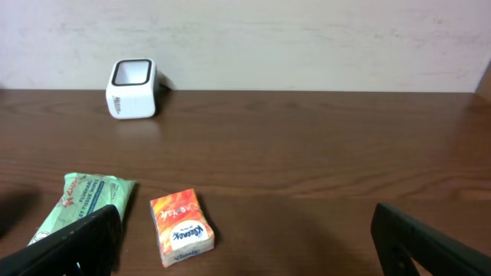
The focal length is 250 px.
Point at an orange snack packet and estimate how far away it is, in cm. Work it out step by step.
Location: (185, 232)
Edge pixels: (171, 194), (190, 256)
Size in the image = sqrt((190 - 171)^2 + (256 - 194)^2) = 65 px
Physical size ≈ 6.9 cm
Depth = focal length * physical size / size in the image = 250 * 6.9 / 65 = 26.5 cm
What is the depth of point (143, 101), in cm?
46.4
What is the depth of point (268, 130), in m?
0.450
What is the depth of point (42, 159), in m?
0.388
